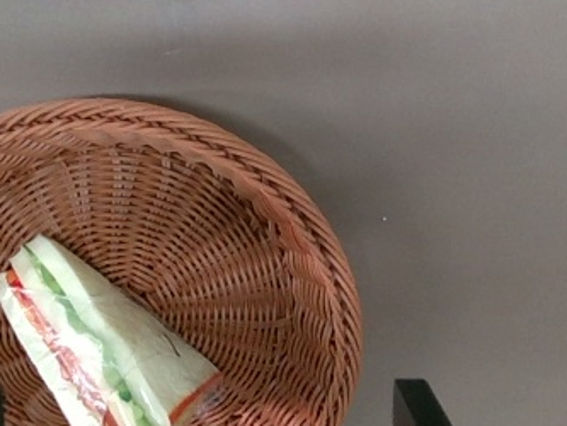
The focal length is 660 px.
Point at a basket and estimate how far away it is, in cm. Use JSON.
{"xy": [256, 244], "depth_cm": 41.8}
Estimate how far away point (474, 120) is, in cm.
41.0
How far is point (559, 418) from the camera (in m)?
0.46
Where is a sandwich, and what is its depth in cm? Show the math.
Pixel: (104, 360)
Edges: (57, 402), (137, 303)
Size in pixels = sqrt((137 - 57)**2 + (402 - 303)**2) = 127 px
True size ~ 7.1 cm
Distance from the camera = focal length * true size / size in pixels = 660 * 7.1 / 127 = 36.9 cm
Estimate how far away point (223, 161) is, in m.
0.36
